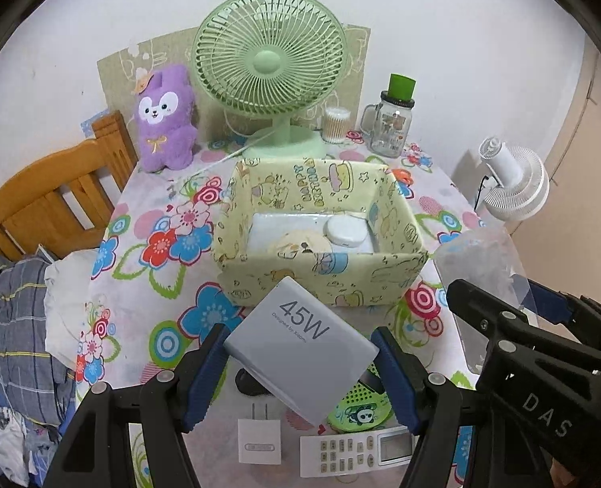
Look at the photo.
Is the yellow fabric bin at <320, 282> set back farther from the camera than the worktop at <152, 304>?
No.
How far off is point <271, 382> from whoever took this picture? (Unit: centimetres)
Approx. 9.1 cm.
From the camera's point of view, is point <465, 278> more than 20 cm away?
No.
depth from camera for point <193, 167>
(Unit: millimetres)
Approx. 454 mm.
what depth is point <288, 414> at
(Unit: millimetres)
Approx. 200 mm.
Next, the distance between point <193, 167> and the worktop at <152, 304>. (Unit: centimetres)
Approx. 30.2 cm.
